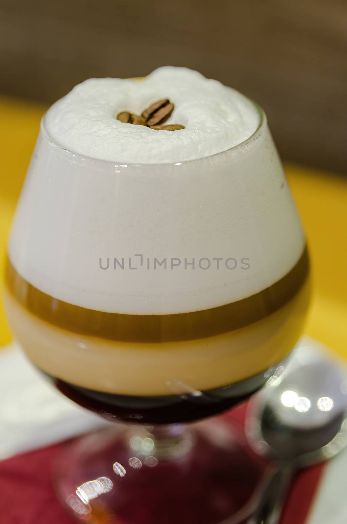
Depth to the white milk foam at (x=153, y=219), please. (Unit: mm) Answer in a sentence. From the viewpoint of this photo, the white milk foam at (x=153, y=219) is 229 mm away.
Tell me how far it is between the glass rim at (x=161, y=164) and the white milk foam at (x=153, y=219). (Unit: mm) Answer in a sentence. A straight line from the glass rim at (x=161, y=164) to the white milk foam at (x=153, y=219) would be 14 mm long.
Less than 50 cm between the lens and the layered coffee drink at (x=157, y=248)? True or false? True.
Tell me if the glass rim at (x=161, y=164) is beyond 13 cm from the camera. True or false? True.
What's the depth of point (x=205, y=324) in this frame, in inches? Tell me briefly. Along the camera's viewing axis, point (x=205, y=324) is 9.3 in out.
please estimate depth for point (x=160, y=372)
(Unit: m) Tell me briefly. The camera sees point (x=160, y=372) at a depth of 0.240 m.
